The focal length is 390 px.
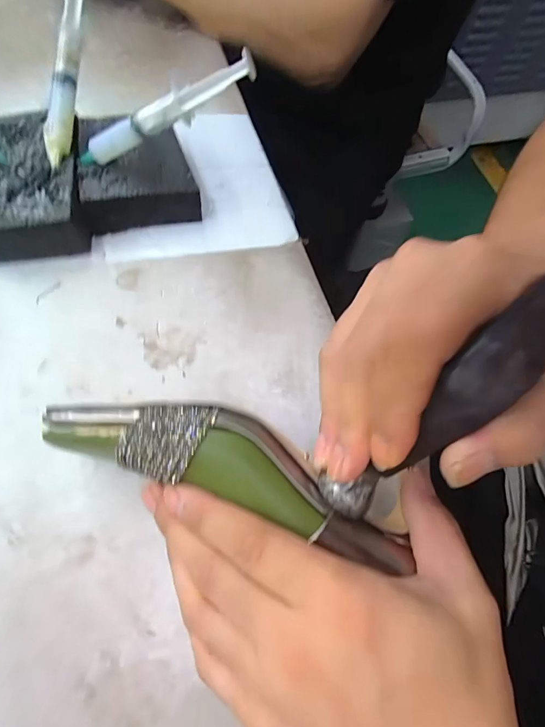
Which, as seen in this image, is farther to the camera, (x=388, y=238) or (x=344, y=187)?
(x=388, y=238)

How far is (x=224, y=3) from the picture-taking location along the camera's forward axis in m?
0.43

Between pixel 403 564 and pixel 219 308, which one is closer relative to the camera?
pixel 403 564

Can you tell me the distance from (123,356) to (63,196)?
126mm

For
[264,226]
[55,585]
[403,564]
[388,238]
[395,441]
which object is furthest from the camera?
[388,238]

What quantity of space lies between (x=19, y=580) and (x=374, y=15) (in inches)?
23.75

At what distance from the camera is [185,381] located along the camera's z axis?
266mm

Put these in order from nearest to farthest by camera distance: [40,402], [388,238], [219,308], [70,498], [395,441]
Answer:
1. [395,441]
2. [70,498]
3. [40,402]
4. [219,308]
5. [388,238]

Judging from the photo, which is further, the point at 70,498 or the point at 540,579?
the point at 540,579

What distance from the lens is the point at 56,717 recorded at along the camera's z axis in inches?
7.05

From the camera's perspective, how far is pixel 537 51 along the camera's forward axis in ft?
4.00

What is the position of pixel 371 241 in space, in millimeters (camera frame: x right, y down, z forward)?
(259, -317, 1033)

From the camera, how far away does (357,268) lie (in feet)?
3.48

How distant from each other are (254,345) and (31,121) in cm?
26.4

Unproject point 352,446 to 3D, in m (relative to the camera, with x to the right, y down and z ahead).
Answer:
(0.033, 0.035, 0.160)

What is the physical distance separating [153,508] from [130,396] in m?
0.09

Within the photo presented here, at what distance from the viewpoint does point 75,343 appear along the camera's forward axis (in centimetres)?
27.4

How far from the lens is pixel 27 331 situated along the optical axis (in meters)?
0.27

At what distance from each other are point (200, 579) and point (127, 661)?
0.08 m

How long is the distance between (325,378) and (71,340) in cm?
19.4

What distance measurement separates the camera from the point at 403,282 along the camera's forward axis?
0.16 m

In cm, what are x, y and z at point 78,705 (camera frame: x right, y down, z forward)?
(-9.6, 16.9, 18.2)

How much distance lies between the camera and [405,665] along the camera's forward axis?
130 mm
